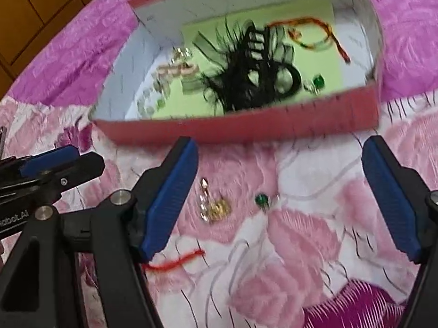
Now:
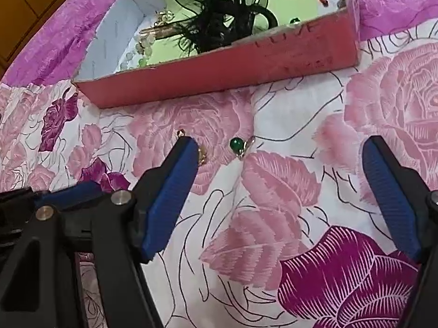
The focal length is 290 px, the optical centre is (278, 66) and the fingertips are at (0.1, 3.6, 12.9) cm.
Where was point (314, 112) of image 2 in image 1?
[336, 174]
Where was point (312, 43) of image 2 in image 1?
[338, 109]
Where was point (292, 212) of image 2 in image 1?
[314, 266]
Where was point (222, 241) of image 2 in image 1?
[249, 289]
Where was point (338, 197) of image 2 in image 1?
[357, 254]
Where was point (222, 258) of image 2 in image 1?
[248, 303]
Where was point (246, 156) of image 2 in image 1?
[271, 212]
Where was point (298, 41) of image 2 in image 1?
[325, 108]
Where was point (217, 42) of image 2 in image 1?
[243, 99]
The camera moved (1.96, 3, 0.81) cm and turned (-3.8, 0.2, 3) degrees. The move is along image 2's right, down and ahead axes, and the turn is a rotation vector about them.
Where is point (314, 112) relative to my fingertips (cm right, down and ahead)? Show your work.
Same point in image 1: (336, 174)
Lens distortion: too large to triangulate
Depth ≈ 18.5 cm
Right of the camera = (x - centre x) · depth / focal length = (314 - 278) · 18.5 / 290 = 2.3 cm
Down from the camera = (y - centre y) · depth / focal length = (112 - 66) · 18.5 / 290 = 2.9 cm
From the fingertips = (right, down, depth) - fingertips = (2.3, 2.9, 18.5) - (0.1, 3.6, 12.9) = (2.2, -0.7, 5.6) cm
Would the fingertips close on that exact spot? no
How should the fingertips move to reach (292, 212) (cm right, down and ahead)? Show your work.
Same point in image 1: (314, 266)
Lens distortion: too large to triangulate
Depth ≈ 14.3 cm
Right of the camera ≈ 0.7 cm
Down from the camera ≈ 7.9 cm
From the fingertips = (right, down, depth) - fingertips = (0.7, 7.9, 14.3) - (0.1, 3.6, 12.9) = (0.6, 4.3, 1.4) cm
Would the fingertips close on that exact spot? no
